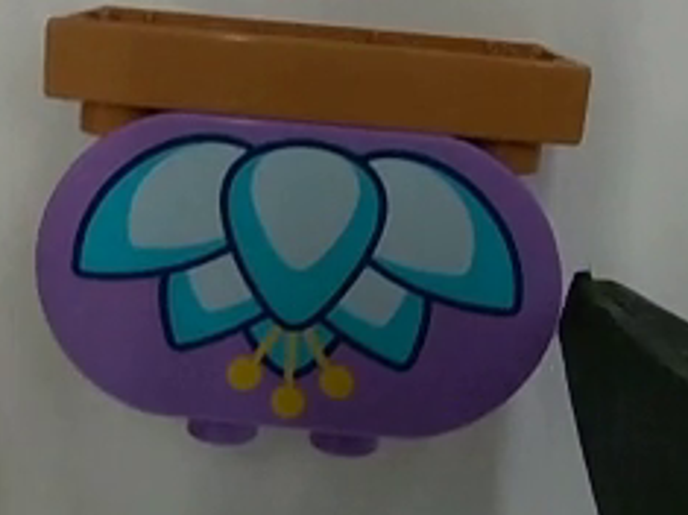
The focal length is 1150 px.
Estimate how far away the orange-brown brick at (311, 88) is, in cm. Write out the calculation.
Actual size ≈ 6.3 cm
Endpoints: (45, 65), (584, 113)
Size in pixels = √((584 - 45)² + (113 - 65)²) = 541 px
Distance = focal length × actual size / size in pixels = 1150 × 6.3 / 541 = 13.4 cm
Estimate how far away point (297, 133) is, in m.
0.135
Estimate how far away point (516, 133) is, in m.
0.135
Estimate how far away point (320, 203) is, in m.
0.135
